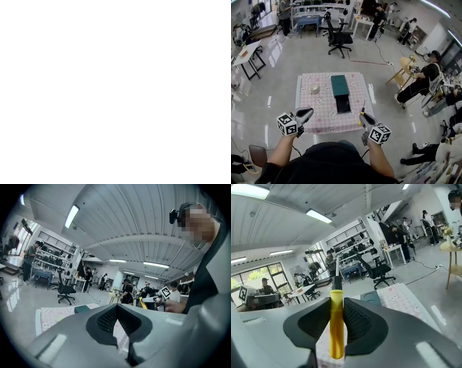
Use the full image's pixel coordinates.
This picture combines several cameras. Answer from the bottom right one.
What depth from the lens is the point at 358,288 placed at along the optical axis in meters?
2.575

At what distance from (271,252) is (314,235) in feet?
7.223

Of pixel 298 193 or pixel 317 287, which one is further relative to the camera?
pixel 317 287

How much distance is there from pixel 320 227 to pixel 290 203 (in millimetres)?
2034

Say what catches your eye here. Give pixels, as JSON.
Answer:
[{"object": "yellow-handled screwdriver", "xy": [336, 326]}]

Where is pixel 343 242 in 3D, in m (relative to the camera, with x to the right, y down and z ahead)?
(-0.138, -1.584, 3.405)

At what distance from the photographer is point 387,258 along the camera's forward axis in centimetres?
318.7

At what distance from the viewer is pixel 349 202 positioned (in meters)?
1.947

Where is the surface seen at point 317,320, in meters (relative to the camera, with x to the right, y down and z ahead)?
(-0.034, 0.058, 0.088)

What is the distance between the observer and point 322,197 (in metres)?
1.272

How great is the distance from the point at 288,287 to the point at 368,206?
6.227 meters

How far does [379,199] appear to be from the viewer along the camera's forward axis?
7.000ft

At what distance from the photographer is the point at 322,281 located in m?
4.720

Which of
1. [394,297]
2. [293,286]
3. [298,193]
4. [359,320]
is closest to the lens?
[359,320]

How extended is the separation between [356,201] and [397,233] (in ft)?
6.204

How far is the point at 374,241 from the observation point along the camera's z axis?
10.383ft

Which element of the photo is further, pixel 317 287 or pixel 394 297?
pixel 317 287

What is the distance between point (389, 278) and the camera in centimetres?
223.7
